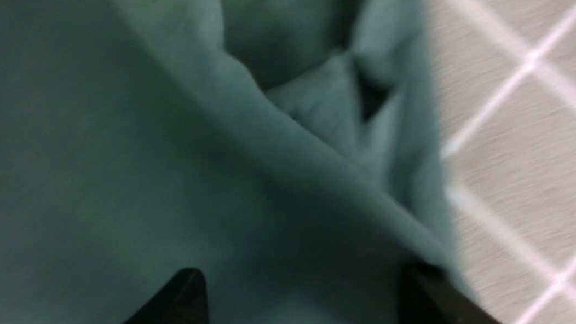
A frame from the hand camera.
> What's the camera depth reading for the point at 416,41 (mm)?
137 millimeters
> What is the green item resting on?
The green item is on a beige-grey surface with pale grid lines.
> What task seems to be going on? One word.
Folding
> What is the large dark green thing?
A piece of cloth
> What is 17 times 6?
17 times 6 is 102.
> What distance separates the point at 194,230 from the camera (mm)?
143 millimeters
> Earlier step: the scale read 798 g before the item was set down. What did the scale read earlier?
798 g
